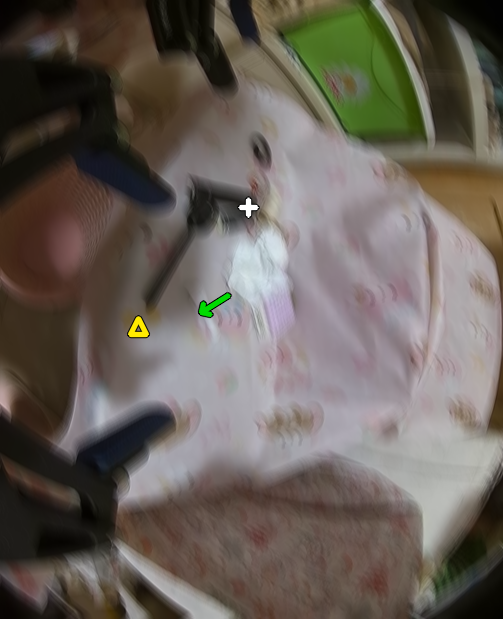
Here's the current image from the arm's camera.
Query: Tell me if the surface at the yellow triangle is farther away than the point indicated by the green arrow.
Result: no
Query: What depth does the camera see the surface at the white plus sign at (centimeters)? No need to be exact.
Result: 26
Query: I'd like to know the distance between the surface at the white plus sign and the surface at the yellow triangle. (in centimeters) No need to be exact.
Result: 18
